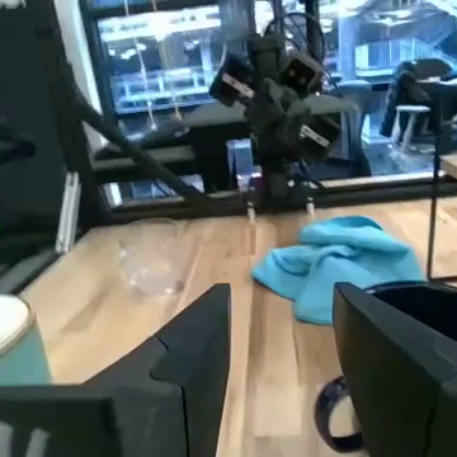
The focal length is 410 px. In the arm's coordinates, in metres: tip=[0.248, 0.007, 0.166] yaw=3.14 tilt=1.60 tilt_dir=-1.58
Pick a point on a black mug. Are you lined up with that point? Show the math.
Black mug: at (452, 310)
Going straight down, the gripper lands: below the picture
Offset right in the picture ≈ 0.127 m
Offset up in the picture ≈ 0.159 m
Picture right, in the arm's axes = (cos(yaw), sin(yaw)) = (cos(3.14), sin(3.14)) = (-1.000, 0.002)
Picture up, in the arm's axes = (-sin(yaw), cos(yaw)) = (-0.002, -1.000)
Move = offset right × picture right + offset up × picture up = 0.127 × (-1.000, 0.002) + 0.159 × (-0.002, -1.000) = (-0.127, -0.159) m
Goal = tip + move = (0.248, 0.007) + (-0.127, -0.159) = (0.121, -0.152) m
Distance to move = √((-0.127)² + (-0.159)²) = 0.203 m
Lined up (within 0.02 m)? 0.203 ≥ 0.02, so no
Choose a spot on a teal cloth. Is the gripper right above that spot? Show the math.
Teal cloth: at (348, 253)
Going straight down, the gripper lands: below the picture
Offset right in the picture ≈ 0.103 m
Offset up in the picture ≈ 0.380 m
Picture right, in the arm's axes = (cos(yaw), sin(yaw)) = (cos(3.14), sin(3.14)) = (-1.000, 0.002)
Picture up, in the arm's axes = (-sin(yaw), cos(yaw)) = (-0.002, -1.000)
Move = offset right × picture right + offset up × picture up = 0.103 × (-1.000, 0.002) + 0.380 × (-0.002, -1.000) = (-0.104, -0.380) m
Goal = tip + move = (0.248, 0.007) + (-0.104, -0.380) = (0.144, -0.373) m
Distance to move = √((-0.104)² + (-0.380)²) = 0.394 m
Lined up (within 0.02 m)? 0.394 ≥ 0.02, so no
